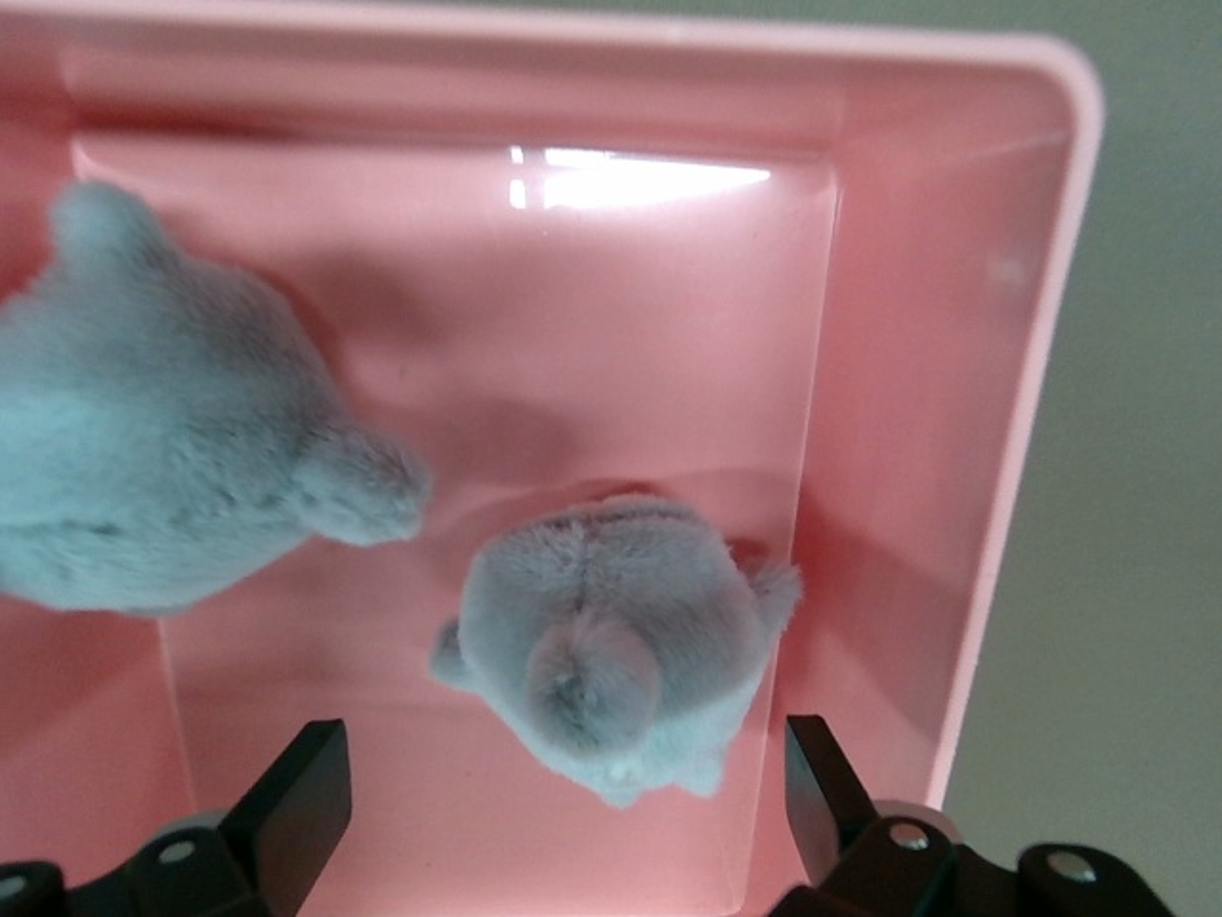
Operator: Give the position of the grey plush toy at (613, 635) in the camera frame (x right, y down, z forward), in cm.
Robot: (0.0, 4.0, 17.2)
